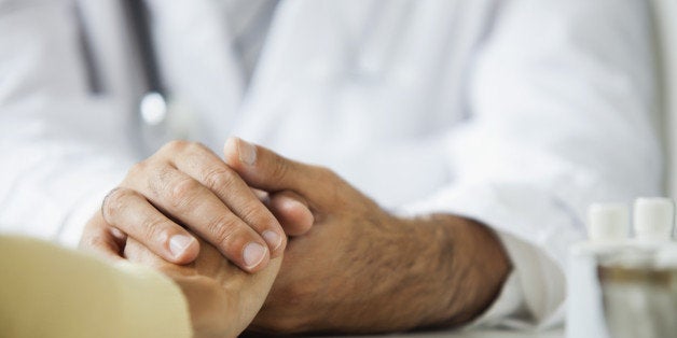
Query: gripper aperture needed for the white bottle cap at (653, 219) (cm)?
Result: 1.8 cm.
